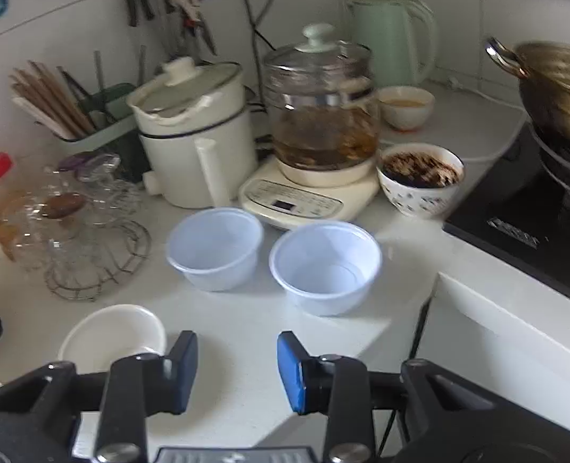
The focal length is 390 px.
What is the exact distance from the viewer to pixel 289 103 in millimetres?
479

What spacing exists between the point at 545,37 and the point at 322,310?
764 millimetres

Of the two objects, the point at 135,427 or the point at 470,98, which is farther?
the point at 470,98

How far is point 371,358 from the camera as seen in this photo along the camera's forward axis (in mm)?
399

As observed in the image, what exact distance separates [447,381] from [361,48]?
494 mm

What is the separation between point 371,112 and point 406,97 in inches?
11.56

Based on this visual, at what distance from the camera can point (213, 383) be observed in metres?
0.365

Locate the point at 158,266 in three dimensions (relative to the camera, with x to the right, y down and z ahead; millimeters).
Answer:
(-168, 47, 506)

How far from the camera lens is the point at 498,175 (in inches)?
22.22

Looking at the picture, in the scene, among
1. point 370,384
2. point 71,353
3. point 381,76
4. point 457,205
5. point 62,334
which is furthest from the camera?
point 381,76

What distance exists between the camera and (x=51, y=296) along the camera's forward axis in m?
0.480

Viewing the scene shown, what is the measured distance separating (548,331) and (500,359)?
8.9cm

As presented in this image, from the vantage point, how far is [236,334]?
411 mm

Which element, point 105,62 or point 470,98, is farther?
point 470,98

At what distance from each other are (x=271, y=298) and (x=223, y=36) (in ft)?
1.982

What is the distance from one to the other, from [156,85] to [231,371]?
46.0cm

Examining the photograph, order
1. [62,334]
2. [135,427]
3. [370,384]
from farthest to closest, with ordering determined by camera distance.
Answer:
[62,334] > [370,384] > [135,427]

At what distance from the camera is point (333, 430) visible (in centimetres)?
6.3

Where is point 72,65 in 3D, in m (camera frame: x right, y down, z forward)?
(-0.365, -0.299, 0.578)

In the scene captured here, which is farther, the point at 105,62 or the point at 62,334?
the point at 105,62

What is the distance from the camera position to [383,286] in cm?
44.0

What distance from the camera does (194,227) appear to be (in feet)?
1.644

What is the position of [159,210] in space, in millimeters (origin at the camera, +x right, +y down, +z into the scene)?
(-198, -34, 607)
